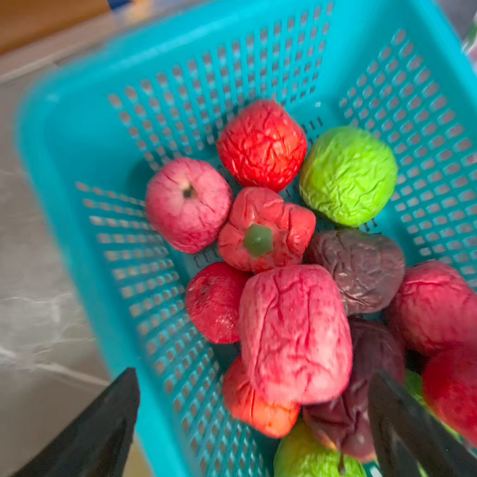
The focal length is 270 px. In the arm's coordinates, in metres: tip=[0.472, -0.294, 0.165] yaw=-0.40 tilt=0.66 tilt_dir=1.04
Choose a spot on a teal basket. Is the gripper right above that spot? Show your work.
Teal basket: at (358, 57)
Going straight down, the gripper lands at: (247, 348)
Offset right in the image ≈ 0.095 m
Offset up in the image ≈ 0.207 m
Image right, in the arm's axes = (cos(yaw), sin(yaw)) = (cos(-0.40), sin(-0.40)) = (0.921, -0.389)
Image up, in the arm's axes = (-sin(yaw), cos(yaw)) = (0.389, 0.921)
Move = offset right × image right + offset up × image up = 0.095 × (0.921, -0.389) + 0.207 × (0.389, 0.921) = (0.168, 0.154) m
New position = tip + move = (0.472, -0.294) + (0.168, 0.154) = (0.640, -0.140) m
Distance to move = √(0.168² + 0.154²) = 0.228 m
Lined up (within 0.02 m)? 0.228 ≥ 0.02, so no
